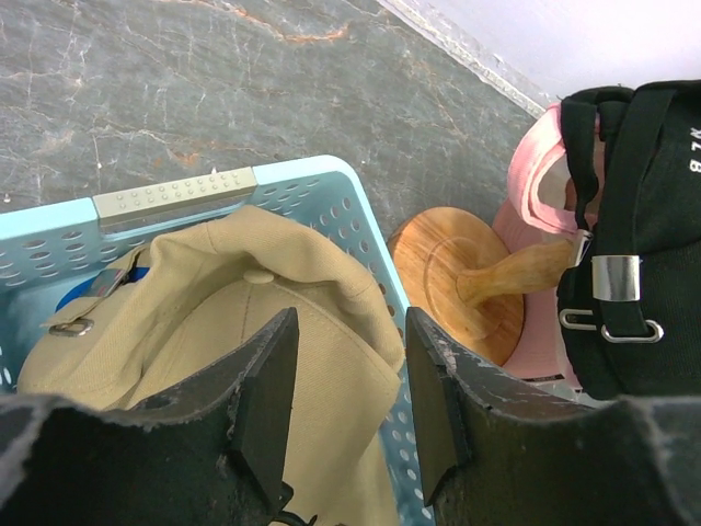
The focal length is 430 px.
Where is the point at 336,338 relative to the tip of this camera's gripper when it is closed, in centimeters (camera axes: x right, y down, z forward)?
(-0.8, 1.9, 6.7)

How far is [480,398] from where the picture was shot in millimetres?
73

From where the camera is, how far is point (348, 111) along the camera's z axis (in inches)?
15.38

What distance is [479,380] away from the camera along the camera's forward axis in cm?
8.3

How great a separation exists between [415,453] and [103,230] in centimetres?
22.9

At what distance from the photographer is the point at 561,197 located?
0.24m

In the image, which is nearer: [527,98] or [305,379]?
[305,379]

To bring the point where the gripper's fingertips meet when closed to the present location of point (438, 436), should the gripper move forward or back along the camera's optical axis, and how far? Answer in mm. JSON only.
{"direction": "back", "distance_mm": 62}

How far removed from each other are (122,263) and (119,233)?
0.02m

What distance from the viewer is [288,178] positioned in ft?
0.80

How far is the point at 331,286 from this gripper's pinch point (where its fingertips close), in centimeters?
7.2

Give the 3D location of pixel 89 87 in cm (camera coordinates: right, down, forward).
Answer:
(-18.0, -11.7, 28.3)

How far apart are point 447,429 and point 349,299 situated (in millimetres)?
142

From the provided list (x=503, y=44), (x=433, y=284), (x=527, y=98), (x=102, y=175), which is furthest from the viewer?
(x=527, y=98)

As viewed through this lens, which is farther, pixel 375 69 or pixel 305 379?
pixel 375 69

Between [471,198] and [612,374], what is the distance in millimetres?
255

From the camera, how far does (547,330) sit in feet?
1.19

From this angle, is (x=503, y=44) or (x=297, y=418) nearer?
(x=297, y=418)

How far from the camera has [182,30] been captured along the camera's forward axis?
1.072 ft

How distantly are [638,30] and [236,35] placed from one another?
15.47 inches

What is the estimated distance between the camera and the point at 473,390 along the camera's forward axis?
0.255 feet

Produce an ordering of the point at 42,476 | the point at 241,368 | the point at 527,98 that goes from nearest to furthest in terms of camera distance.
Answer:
the point at 42,476 < the point at 241,368 < the point at 527,98

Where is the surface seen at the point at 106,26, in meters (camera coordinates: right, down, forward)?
(-0.177, -0.166, 0.299)

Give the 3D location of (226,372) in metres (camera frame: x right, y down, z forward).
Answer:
(-0.027, 0.023, 0.089)

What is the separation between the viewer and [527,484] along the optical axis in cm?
5.1

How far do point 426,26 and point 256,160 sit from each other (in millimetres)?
270

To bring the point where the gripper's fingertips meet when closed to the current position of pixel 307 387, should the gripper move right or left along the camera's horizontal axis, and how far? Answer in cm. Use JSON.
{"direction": "left", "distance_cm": 2.2}
